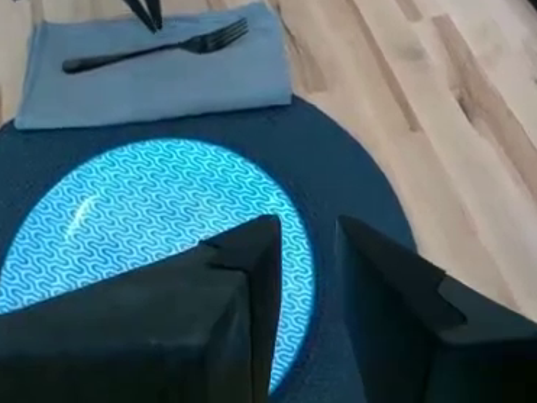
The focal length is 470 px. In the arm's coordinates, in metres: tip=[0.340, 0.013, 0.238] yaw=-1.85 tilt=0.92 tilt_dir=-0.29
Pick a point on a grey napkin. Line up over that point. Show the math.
Grey napkin: pixel (200, 86)
Where the gripper would land: (279, 380)
Gap right in the picture ≈ -0.068 m
Gap up in the picture ≈ 0.238 m
Picture right, in the arm's axes = (cos(yaw), sin(yaw)) = (cos(-1.85), sin(-1.85)) = (-0.276, -0.961)
Picture up, in the arm's axes = (-sin(yaw), cos(yaw)) = (0.961, -0.276)
Move = gap right × picture right + gap up × picture up = -0.068 × (-0.276, -0.961) + 0.238 × (0.961, -0.276) = (0.247, 0.000) m
Target = tip + move = (0.340, 0.013) + (0.247, 0.000) = (0.587, 0.013) m
Distance to move = √(0.247² + 0.000²) = 0.247 m
Lined up before the move (within 0.02 m)? 0.247 ≥ 0.02, so no
